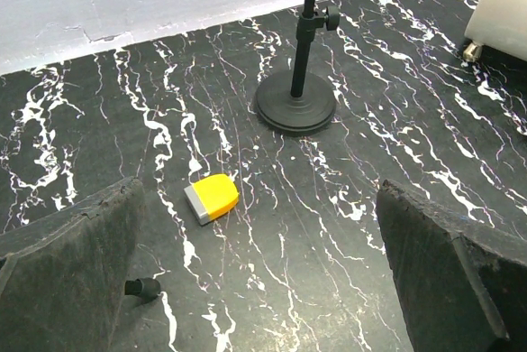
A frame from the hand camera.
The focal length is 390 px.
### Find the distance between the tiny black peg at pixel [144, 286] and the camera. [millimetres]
approximately 365 mm

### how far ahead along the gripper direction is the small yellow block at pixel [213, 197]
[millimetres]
approximately 144 mm

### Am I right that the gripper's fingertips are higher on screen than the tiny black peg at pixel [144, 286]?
yes

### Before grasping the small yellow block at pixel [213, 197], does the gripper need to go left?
yes

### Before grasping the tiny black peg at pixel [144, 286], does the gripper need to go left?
yes

